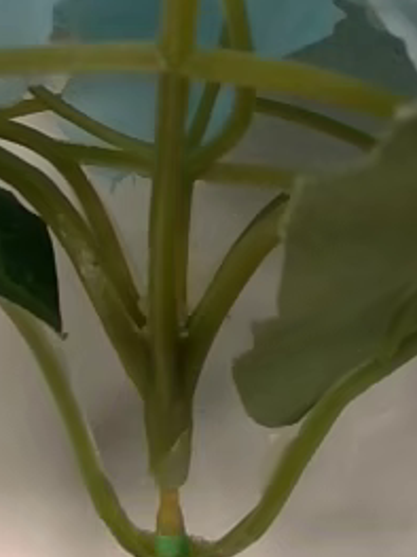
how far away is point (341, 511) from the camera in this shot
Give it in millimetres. 112
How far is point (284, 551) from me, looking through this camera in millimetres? 115
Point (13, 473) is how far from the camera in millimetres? 126
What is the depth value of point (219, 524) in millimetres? 118
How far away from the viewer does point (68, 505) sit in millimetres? 124
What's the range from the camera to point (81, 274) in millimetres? 117
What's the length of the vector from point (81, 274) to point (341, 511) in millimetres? 47
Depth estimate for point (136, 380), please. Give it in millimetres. 117
